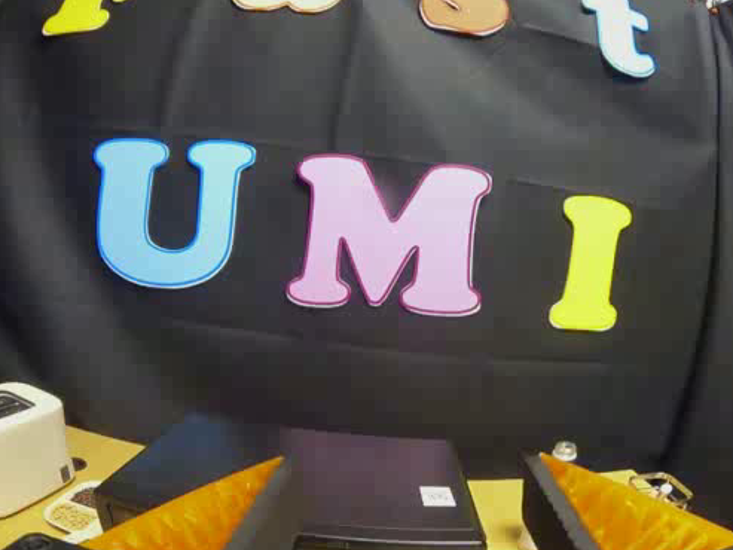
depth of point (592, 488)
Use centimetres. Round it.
roughly 11 centimetres
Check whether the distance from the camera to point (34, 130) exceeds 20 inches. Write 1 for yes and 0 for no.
1
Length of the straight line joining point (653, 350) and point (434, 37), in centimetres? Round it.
roughly 91 centimetres
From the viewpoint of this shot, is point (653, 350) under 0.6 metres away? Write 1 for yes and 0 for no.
0
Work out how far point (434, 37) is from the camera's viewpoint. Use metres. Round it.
roughly 0.88 metres
